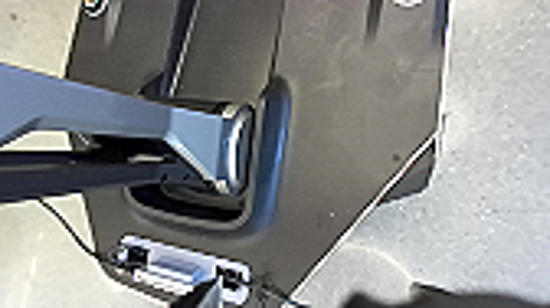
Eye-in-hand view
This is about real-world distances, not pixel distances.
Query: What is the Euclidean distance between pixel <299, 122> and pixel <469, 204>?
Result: As the crow flies, pixel <299, 122> to pixel <469, 204> is 45.0 cm.
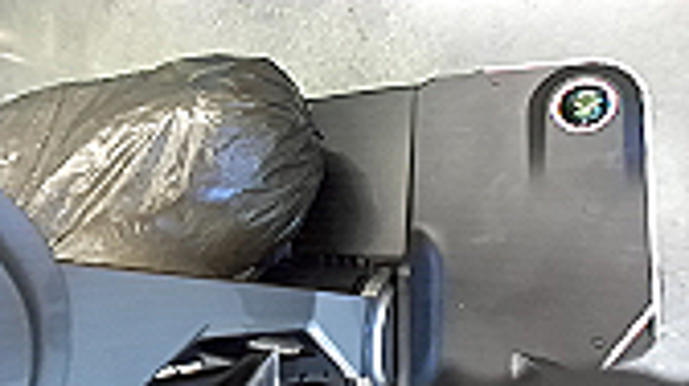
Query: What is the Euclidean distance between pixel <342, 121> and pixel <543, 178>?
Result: As the crow flies, pixel <342, 121> to pixel <543, 178> is 28.2 cm.
